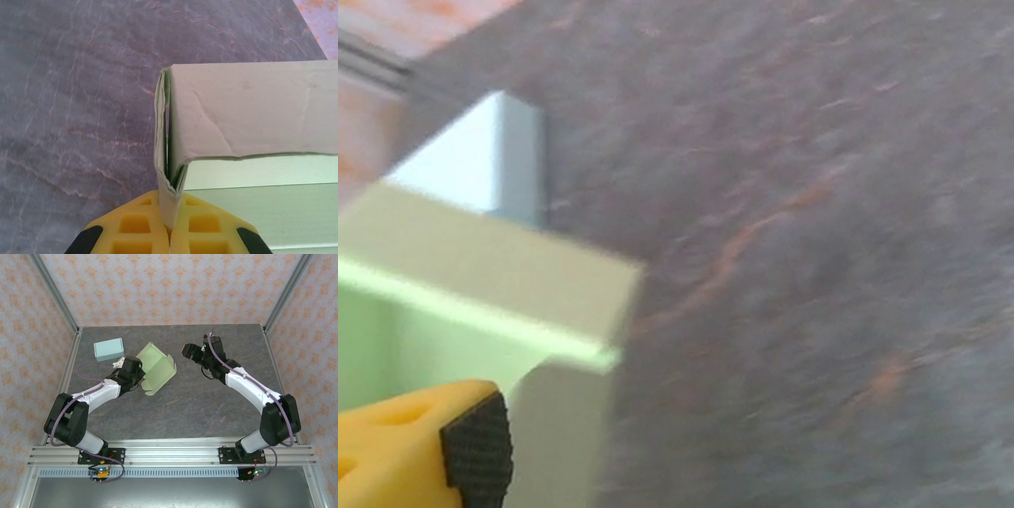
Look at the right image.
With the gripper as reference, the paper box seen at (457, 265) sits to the left.
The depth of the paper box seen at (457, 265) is 22.0 cm.
